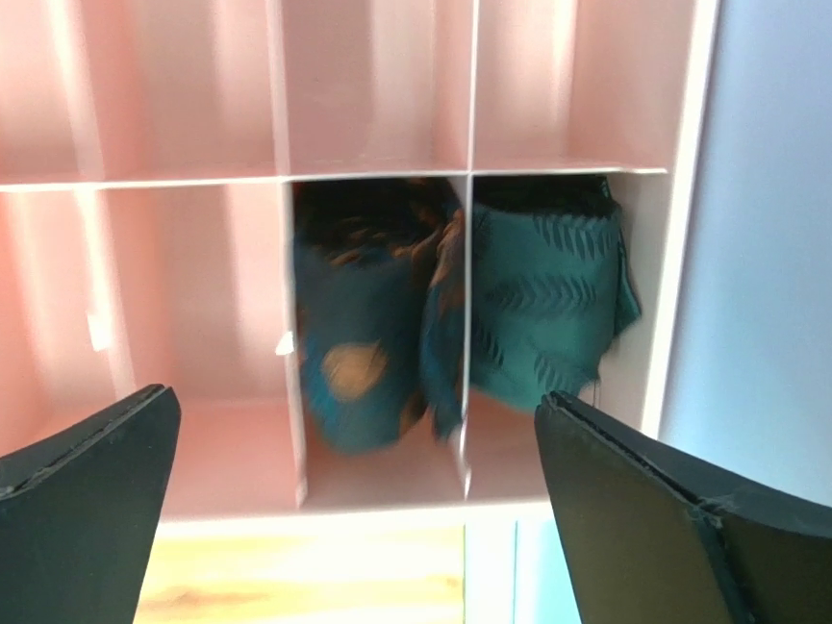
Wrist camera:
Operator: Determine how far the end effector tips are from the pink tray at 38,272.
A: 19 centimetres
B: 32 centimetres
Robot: A: 19 centimetres
